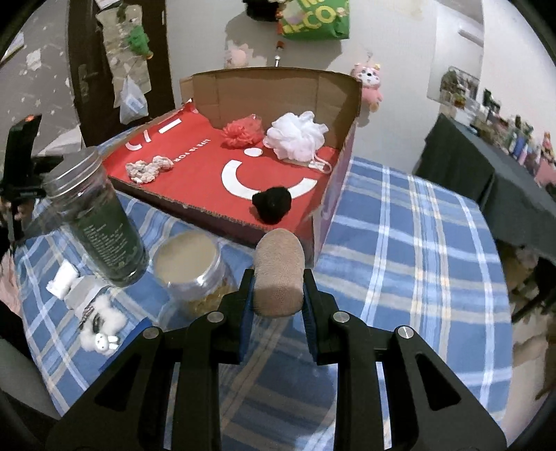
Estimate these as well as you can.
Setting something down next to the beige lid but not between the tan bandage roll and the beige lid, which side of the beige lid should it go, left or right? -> left
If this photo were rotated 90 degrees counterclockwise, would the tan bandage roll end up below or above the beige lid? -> above
